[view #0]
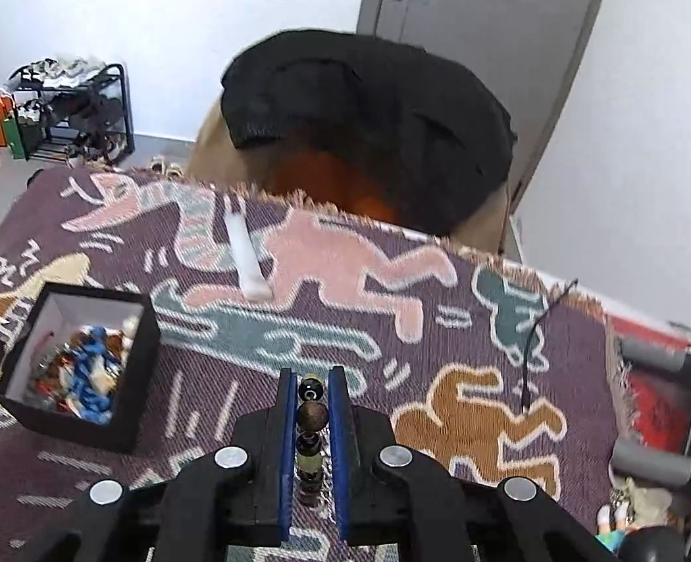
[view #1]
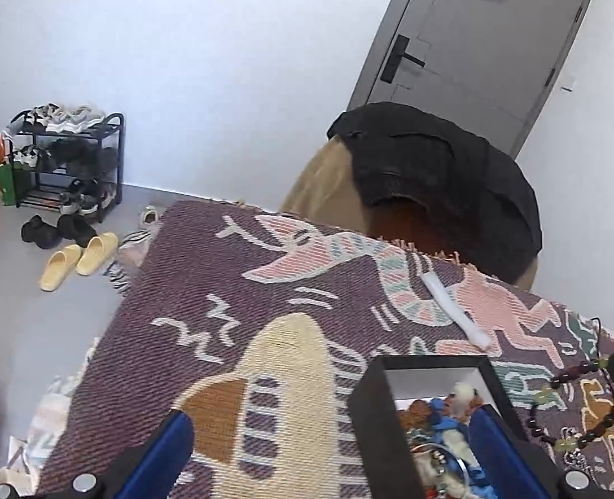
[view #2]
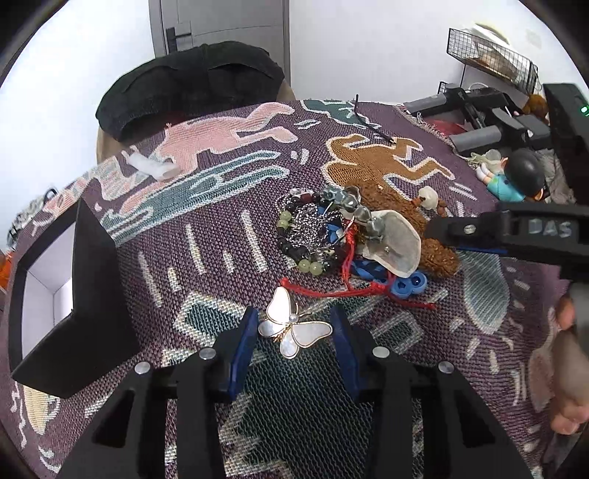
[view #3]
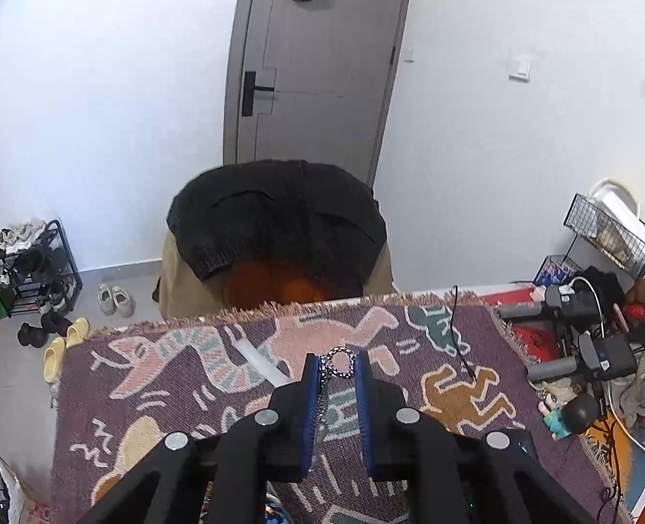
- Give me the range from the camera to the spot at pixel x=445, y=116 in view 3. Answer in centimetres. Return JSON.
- {"result_cm": 113.5}
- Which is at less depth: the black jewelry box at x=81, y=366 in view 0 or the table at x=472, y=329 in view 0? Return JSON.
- {"result": "black jewelry box"}
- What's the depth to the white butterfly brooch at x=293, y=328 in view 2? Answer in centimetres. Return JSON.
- {"result_cm": 11.8}
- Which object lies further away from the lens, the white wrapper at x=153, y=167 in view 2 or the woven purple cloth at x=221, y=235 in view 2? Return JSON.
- {"result": "white wrapper"}
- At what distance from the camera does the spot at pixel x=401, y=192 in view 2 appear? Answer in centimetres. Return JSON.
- {"result_cm": 20.1}
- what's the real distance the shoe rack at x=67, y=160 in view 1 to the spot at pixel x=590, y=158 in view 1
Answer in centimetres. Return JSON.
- {"result_cm": 231.3}
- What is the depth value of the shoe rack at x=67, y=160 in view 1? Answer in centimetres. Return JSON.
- {"result_cm": 136.0}
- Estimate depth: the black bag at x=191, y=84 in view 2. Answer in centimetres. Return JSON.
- {"result_cm": 37.8}
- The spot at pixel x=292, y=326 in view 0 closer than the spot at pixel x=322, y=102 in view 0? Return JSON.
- {"result": true}
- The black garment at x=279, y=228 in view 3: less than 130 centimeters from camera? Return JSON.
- {"result": true}
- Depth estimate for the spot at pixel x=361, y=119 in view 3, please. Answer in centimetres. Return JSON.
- {"result_cm": 155.3}
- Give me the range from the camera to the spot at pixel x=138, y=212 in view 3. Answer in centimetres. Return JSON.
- {"result_cm": 142.9}
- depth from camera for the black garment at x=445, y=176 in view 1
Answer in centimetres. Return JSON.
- {"result_cm": 57.8}
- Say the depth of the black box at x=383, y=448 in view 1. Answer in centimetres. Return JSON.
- {"result_cm": 18.2}
